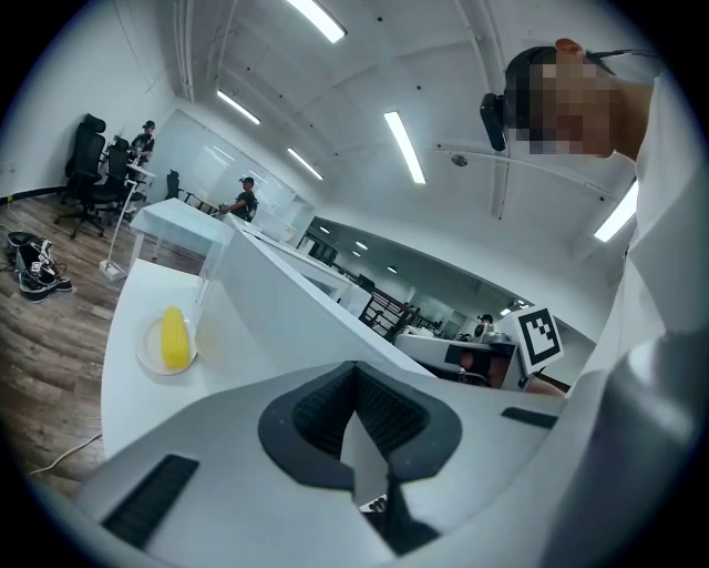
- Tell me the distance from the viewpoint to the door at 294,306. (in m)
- I'd estimate 0.144 meters.
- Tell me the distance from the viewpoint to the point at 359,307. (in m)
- I'd estimate 0.553 meters.
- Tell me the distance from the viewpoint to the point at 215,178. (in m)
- I'd estimate 3.245 meters.
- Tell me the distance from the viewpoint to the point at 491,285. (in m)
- I'd estimate 2.537 meters.
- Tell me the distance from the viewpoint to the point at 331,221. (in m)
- I'd estimate 5.072 meters.
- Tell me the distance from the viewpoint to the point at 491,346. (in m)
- I'd estimate 0.150 meters.
